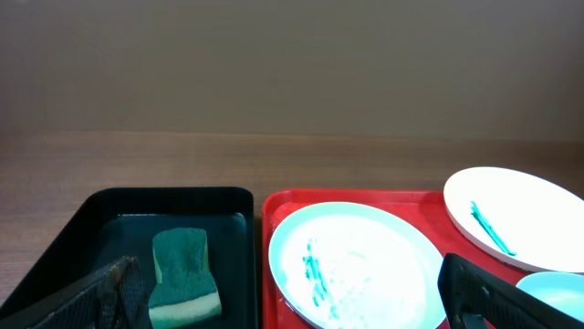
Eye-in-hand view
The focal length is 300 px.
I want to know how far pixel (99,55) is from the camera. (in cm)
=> 50.3 centimeters.
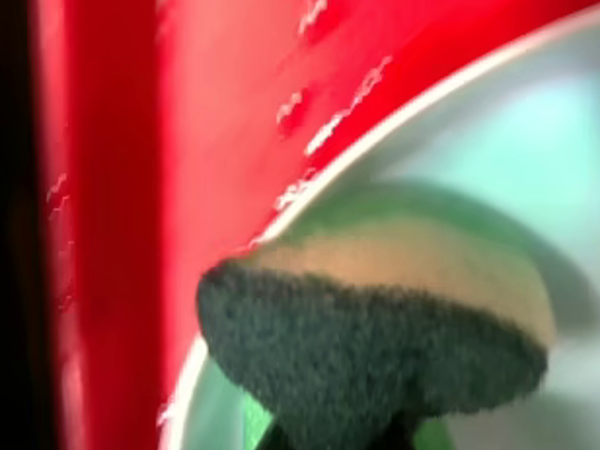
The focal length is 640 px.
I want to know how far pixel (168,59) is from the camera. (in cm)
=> 10.5 centimeters.
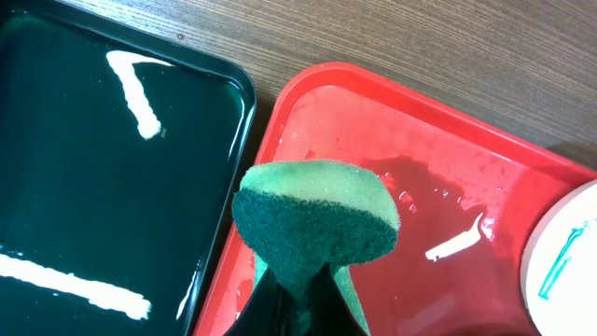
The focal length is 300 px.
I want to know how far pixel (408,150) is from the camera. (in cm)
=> 25.0 centimeters.
